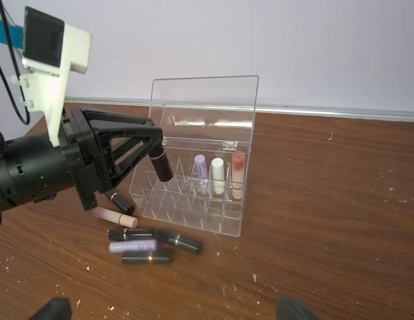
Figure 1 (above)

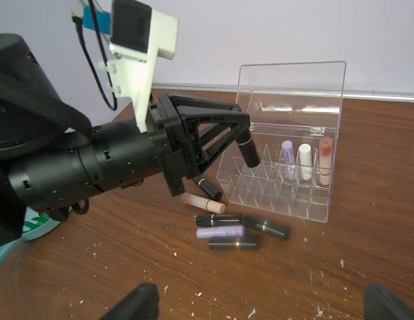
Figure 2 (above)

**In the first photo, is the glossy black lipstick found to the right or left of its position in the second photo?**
left

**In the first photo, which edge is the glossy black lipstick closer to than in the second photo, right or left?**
left

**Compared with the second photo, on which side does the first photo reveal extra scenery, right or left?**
right

